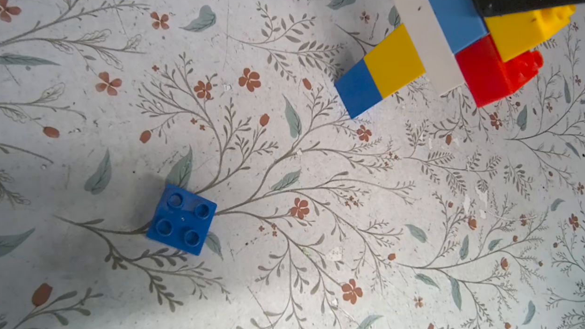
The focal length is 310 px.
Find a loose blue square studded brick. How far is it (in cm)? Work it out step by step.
Position in the image: (182, 219)
Edges: (156, 209), (209, 230)
Apparent size = sqrt((209 - 156)**2 + (230 - 209)**2) = 57 px
True size ~ 3.2 cm
Distance from the camera = focal length * true size / apparent size = 310 * 3.2 / 57 = 17.4 cm
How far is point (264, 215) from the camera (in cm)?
22.4
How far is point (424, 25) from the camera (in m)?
0.17
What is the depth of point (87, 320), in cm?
17.5
